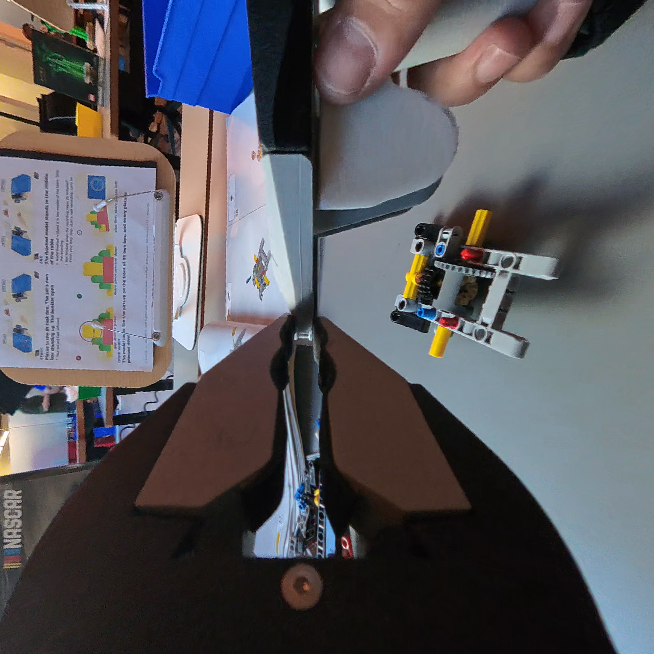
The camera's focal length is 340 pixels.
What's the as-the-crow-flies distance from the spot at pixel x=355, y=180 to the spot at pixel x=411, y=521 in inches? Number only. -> 3.8
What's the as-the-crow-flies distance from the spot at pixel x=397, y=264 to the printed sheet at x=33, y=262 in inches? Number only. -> 19.7
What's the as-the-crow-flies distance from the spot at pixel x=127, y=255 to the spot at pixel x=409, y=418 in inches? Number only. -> 19.5
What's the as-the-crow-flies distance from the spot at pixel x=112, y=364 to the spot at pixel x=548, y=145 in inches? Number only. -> 20.4
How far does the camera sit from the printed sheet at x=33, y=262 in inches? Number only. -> 17.5
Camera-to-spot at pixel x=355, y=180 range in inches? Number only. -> 4.4
